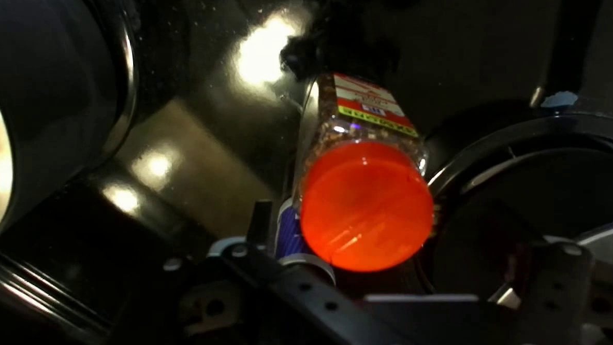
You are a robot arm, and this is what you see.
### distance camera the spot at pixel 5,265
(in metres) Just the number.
0.355

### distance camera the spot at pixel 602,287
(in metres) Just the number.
0.111

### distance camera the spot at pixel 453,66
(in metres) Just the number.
0.280

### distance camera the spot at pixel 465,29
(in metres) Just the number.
0.269

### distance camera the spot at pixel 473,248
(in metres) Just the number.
0.304

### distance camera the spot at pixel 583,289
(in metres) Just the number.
0.091

